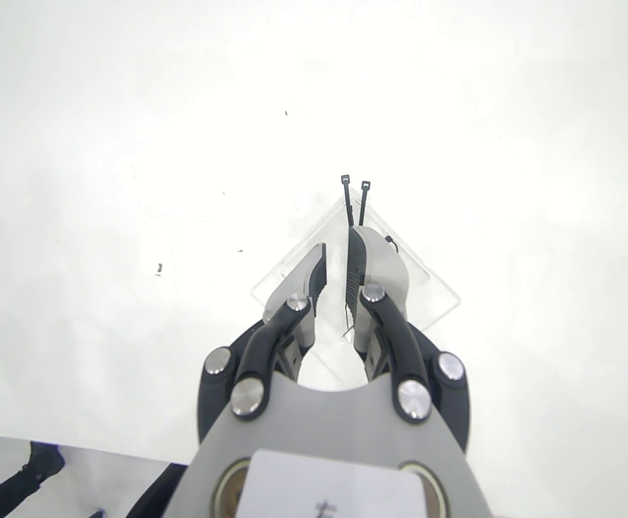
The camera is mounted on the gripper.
> Compute the depth of the surface at (277, 199) in camera coordinates. (in cm)
17.0 centimetres
> Compute the depth of the surface at (556, 219) in camera coordinates. (in cm)
15.0 centimetres
> Compute the depth of the surface at (564, 389) in camera coordinates. (in cm)
16.9 centimetres
